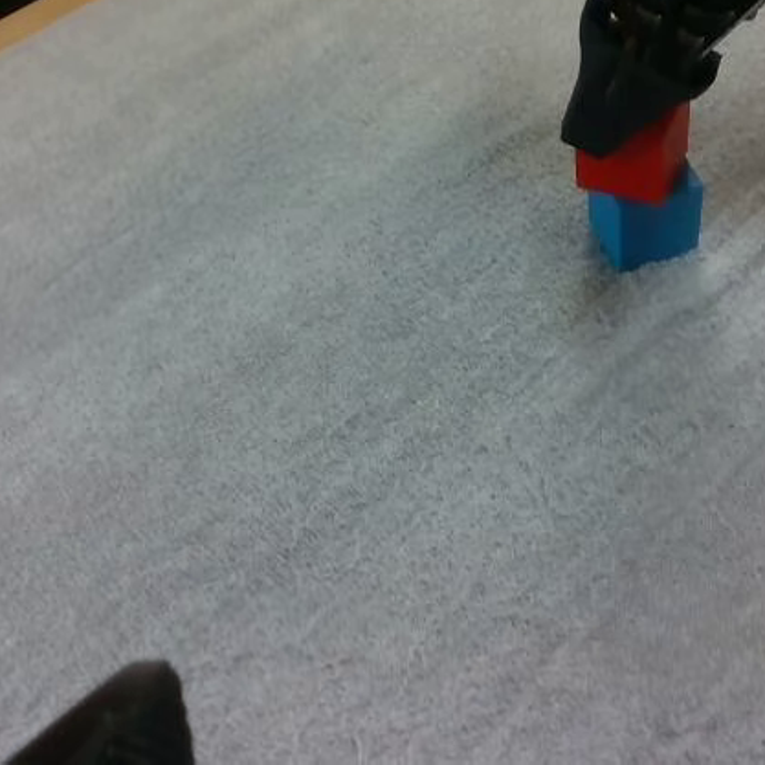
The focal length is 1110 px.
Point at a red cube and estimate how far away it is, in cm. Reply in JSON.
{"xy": [637, 160], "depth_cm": 41.6}
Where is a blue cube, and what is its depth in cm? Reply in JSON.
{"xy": [646, 226], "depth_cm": 44.3}
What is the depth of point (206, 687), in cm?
36.0
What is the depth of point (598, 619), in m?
0.362
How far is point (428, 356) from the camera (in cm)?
44.1
